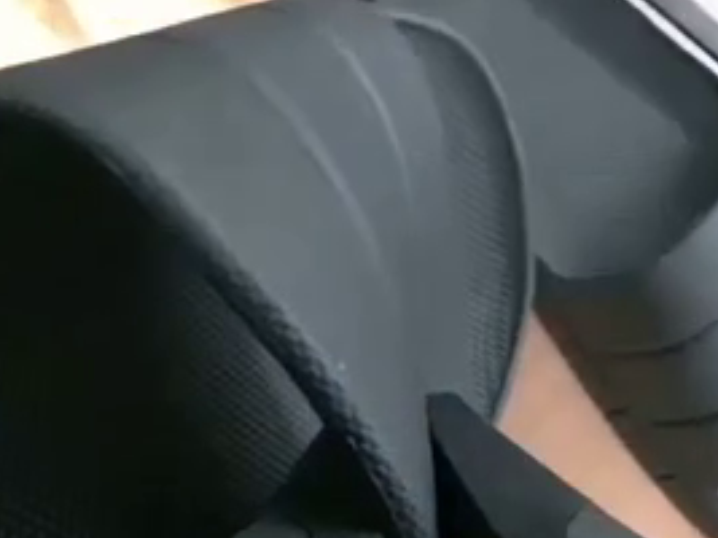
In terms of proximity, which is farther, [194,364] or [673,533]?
[673,533]

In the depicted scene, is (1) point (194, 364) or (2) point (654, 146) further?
(2) point (654, 146)

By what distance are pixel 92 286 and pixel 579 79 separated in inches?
7.52

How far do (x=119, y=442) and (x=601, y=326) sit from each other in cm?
16.2

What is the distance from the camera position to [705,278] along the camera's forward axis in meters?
0.235

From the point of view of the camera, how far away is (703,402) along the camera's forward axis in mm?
246

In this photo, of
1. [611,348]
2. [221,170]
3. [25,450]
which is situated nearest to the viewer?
[221,170]

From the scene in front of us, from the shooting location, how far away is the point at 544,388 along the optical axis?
0.887 ft

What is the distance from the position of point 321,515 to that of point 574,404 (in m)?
0.210

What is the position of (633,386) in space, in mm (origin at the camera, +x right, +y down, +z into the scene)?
(79, 34, 254)

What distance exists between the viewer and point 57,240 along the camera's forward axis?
116 mm

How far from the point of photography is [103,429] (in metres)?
0.123

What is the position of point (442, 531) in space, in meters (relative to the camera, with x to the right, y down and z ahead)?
(0.008, 0.025, 0.084)

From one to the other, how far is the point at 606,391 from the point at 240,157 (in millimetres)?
203

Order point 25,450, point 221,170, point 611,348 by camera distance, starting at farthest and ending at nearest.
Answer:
point 611,348, point 25,450, point 221,170

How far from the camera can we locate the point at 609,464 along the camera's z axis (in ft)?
0.889

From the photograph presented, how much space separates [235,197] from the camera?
80 mm

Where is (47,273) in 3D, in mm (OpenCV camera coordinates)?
(-42, 1, 117)

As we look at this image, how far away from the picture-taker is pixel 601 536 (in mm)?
70

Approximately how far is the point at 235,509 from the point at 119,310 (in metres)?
0.034

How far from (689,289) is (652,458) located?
2.29 inches

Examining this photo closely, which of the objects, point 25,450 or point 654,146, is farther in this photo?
point 654,146

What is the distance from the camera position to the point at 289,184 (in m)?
0.091
